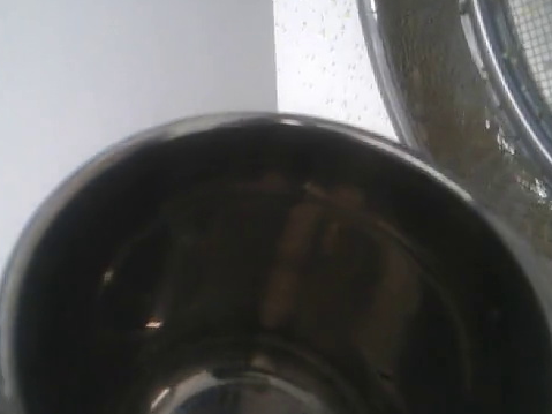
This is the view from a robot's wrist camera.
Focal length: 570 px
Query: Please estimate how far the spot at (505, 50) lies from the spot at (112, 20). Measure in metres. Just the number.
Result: 0.614
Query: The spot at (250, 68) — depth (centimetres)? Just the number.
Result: 82.2
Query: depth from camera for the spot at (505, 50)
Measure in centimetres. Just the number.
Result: 17.7
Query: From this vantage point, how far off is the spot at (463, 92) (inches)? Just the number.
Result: 6.9
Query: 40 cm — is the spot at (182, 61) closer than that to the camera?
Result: no
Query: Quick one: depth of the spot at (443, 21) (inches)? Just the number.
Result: 6.9
